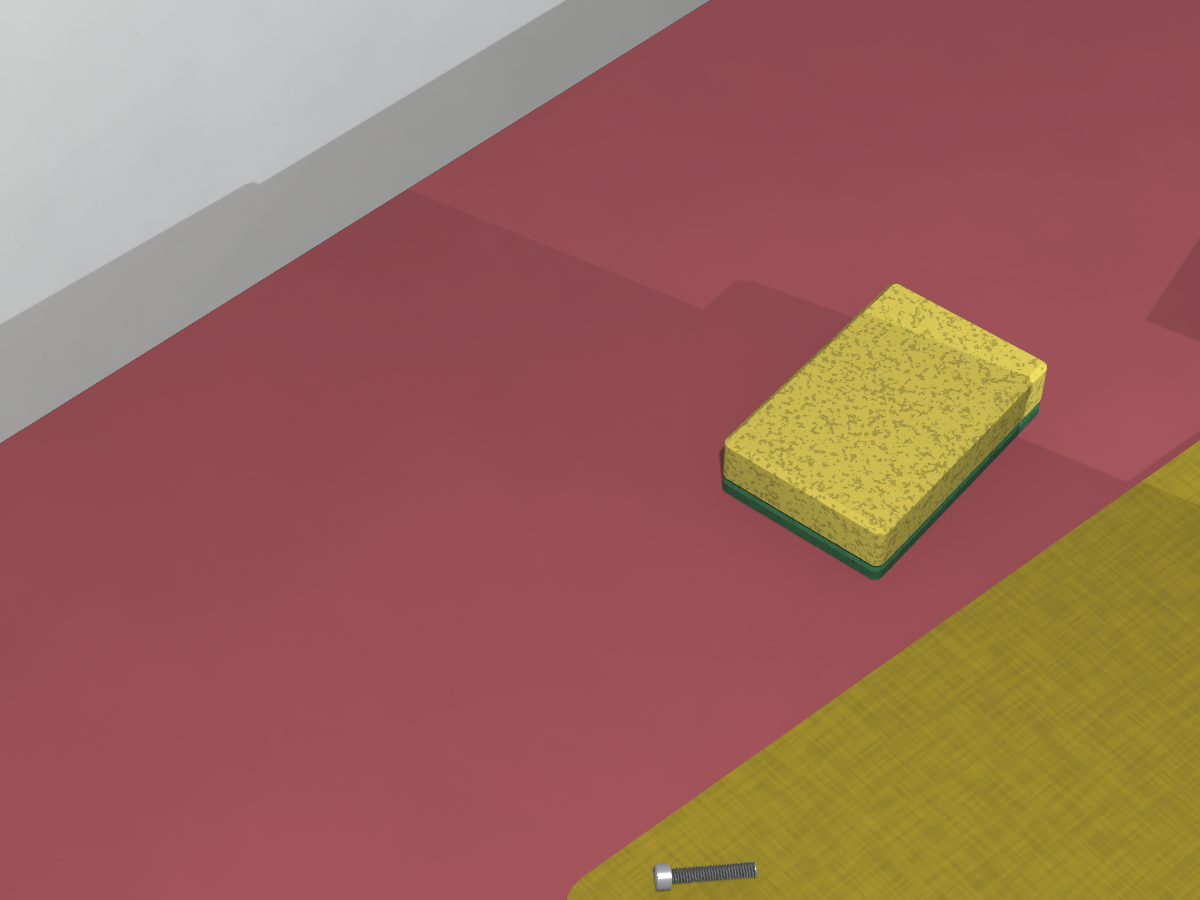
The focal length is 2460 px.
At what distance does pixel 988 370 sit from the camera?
2.765 feet

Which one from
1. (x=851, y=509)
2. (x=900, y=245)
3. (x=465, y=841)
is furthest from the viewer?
(x=900, y=245)

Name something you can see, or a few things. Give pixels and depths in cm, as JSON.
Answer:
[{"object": "sponge", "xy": [883, 429], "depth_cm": 82.4}]

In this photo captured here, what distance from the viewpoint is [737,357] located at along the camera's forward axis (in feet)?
2.897

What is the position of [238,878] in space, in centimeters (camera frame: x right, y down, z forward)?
(-10.8, 12.8, 73.6)

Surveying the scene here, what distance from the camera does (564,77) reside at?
3.599ft

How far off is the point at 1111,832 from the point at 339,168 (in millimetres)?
444

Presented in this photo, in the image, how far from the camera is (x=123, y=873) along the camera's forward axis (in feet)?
2.418

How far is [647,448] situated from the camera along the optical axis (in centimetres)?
85.3

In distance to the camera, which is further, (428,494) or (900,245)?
(900,245)

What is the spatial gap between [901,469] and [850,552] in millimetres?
32

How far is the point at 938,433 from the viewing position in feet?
2.700

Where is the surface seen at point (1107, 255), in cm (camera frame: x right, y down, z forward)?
(19.0, -7.3, 91.9)

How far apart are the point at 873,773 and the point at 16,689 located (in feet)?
0.894

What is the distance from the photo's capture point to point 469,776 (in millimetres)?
761

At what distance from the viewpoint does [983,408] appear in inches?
32.71

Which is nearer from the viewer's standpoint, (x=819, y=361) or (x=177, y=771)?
(x=177, y=771)

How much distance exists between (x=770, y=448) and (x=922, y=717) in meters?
0.106
